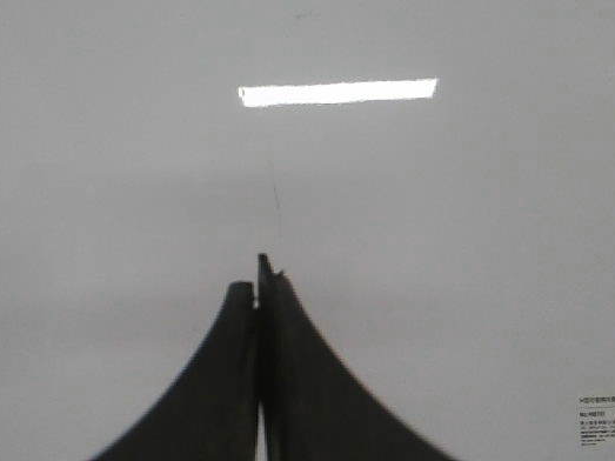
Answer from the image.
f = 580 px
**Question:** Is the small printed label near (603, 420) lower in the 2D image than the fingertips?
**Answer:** Yes.

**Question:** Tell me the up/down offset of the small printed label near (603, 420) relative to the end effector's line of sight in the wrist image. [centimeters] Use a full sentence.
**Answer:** In tool coordinates, the vertical delta from the gripper's pointing axis to the small printed label near (603, 420) is 14.6 cm down.

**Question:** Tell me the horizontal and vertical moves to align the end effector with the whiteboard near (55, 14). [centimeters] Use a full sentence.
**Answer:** In the wrist camera view, aligning the jaws with the whiteboard near (55, 14) takes a move of 11.3 cm left and 3.6 cm up.

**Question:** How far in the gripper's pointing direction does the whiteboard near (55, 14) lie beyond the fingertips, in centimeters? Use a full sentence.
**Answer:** The axial distance from the jaws to the whiteboard near (55, 14) is 23.3 cm.

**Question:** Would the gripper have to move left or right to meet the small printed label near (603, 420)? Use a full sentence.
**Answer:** The lateral correction needed for the small printed label near (603, 420) is to the right.

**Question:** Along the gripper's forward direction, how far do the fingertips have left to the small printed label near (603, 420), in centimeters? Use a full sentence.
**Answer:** The remaining forward travel before the fingers are even with the small printed label near (603, 420) is 12.6 cm.

